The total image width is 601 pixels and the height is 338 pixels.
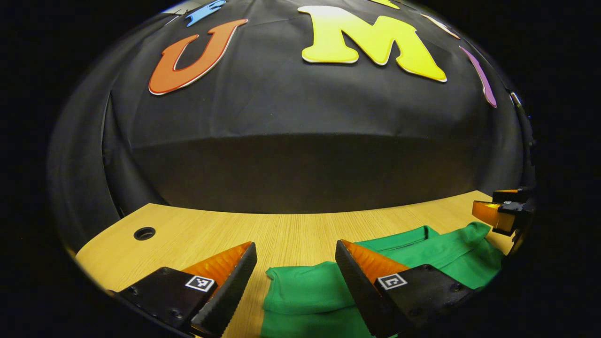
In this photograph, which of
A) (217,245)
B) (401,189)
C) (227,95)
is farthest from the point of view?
(401,189)

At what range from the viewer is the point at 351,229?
243mm

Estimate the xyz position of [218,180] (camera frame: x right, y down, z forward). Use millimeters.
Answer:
(-160, 19, 266)

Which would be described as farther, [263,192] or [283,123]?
[263,192]

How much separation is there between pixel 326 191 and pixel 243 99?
24.4 cm

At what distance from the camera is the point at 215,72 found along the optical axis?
21.1 cm

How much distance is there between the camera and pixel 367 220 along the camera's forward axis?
0.26 meters

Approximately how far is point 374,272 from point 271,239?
19.3cm

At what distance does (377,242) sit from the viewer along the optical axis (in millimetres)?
194

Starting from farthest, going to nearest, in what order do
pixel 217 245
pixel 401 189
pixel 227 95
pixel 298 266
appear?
1. pixel 401 189
2. pixel 227 95
3. pixel 217 245
4. pixel 298 266

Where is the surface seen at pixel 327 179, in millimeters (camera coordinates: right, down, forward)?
(50, 16, 262)

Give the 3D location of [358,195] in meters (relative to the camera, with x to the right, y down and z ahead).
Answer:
(0.116, 0.054, 0.276)

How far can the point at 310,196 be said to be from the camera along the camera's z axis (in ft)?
0.92

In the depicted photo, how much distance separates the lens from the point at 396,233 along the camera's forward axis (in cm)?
20.9

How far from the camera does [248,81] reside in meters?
0.22

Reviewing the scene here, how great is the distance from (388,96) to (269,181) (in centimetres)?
28.2

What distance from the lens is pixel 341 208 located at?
11.44 inches

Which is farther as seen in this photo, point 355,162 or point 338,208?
point 338,208

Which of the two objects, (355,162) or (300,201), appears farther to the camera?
(300,201)

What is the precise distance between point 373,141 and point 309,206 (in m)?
0.18

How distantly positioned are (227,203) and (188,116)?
0.23 metres

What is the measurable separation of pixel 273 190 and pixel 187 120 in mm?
247

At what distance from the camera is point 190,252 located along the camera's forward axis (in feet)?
0.55
